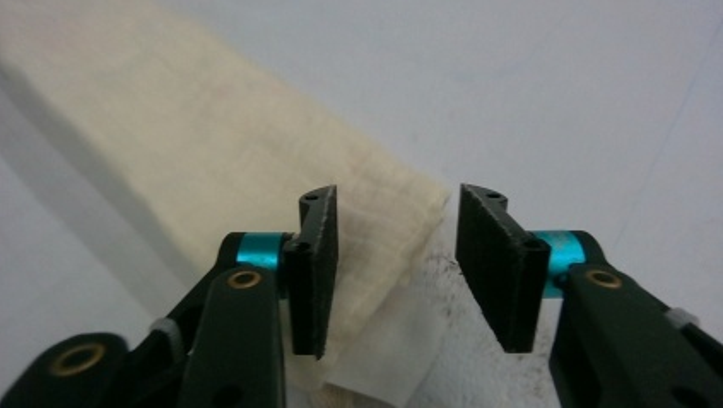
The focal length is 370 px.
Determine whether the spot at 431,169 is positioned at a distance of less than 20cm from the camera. yes
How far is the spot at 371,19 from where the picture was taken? The spot at 371,19 sits about 19.6cm away.
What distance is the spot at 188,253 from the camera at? That's 11.4cm.
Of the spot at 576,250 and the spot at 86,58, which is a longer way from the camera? the spot at 86,58
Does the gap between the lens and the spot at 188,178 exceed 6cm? yes
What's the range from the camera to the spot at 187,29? That's 18.1cm.
